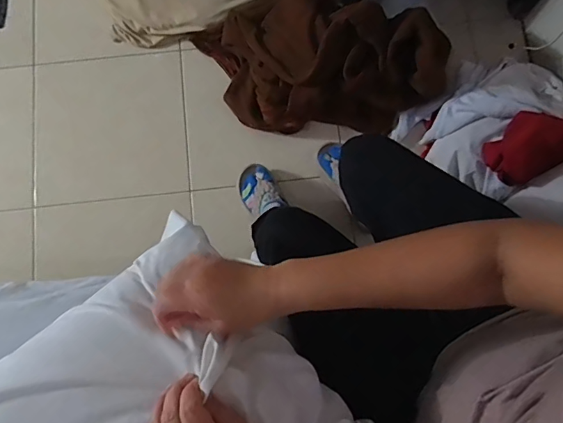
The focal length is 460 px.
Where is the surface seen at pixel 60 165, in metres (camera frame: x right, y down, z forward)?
(-0.579, -0.120, 1.195)

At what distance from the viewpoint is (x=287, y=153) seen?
1219 millimetres

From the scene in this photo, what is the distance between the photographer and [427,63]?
1.023 metres

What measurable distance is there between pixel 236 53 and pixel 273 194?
39.7 centimetres

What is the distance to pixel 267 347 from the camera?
0.487m

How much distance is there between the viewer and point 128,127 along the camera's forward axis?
1221 millimetres

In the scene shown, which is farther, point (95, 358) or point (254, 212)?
point (254, 212)

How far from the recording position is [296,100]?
114.0cm

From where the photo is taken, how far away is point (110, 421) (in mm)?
395

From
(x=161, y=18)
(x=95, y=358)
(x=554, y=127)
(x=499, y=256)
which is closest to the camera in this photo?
(x=499, y=256)

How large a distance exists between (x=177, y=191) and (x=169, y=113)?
20.8 centimetres

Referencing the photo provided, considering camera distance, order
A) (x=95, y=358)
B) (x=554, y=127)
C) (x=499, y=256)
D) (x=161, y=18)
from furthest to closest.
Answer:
1. (x=161, y=18)
2. (x=554, y=127)
3. (x=95, y=358)
4. (x=499, y=256)

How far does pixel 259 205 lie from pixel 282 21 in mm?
445

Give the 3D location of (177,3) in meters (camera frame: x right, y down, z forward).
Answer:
(-0.266, -0.531, 1.166)

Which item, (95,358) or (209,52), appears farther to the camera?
(209,52)

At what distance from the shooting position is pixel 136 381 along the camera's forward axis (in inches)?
16.26

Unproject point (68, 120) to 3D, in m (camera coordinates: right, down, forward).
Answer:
(-0.567, -0.241, 1.213)

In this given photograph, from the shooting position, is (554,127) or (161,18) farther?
(161,18)

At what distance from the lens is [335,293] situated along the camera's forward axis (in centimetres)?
42.1

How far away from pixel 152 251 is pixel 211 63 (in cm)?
81.4

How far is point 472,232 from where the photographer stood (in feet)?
1.302

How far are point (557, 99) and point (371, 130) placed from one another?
1.395 ft

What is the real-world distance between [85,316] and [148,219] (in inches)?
30.32
